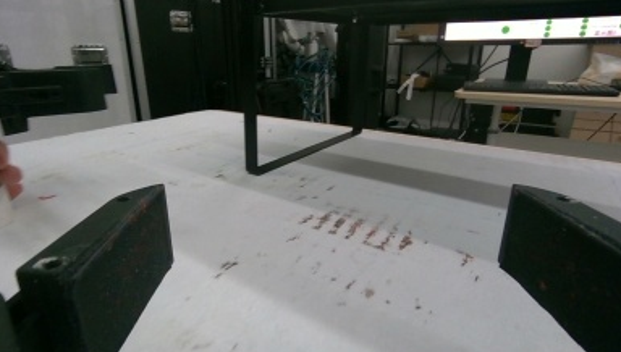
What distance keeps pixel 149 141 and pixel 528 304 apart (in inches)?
16.75

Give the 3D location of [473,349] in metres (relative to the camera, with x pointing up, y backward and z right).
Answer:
(-0.068, -0.137, 0.063)

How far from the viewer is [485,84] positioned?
4.275 feet

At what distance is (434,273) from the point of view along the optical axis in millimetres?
184

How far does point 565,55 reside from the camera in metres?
2.179

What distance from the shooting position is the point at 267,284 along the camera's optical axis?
17.4 cm

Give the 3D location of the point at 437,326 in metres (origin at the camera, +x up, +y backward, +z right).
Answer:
(-0.064, -0.149, 0.054)

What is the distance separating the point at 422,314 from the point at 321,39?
8.651 ft

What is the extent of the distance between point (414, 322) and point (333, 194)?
0.142 metres

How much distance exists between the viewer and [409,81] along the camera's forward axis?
2816 mm

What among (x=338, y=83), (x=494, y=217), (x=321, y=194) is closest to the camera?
(x=494, y=217)

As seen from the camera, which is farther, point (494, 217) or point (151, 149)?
point (151, 149)

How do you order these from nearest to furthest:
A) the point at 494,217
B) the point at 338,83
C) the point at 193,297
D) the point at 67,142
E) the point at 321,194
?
the point at 193,297 → the point at 494,217 → the point at 321,194 → the point at 67,142 → the point at 338,83

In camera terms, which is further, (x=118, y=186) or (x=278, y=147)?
(x=278, y=147)

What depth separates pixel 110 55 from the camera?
1.686 metres

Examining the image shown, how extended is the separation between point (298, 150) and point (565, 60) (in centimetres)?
248.0

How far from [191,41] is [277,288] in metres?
2.094

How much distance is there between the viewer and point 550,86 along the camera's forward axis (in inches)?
47.74

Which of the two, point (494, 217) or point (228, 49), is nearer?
point (494, 217)

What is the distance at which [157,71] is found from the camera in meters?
1.874

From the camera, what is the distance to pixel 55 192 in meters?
0.283

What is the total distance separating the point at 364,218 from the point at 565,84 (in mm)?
1347

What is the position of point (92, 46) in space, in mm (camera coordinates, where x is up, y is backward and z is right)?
(609, -1607, -1019)
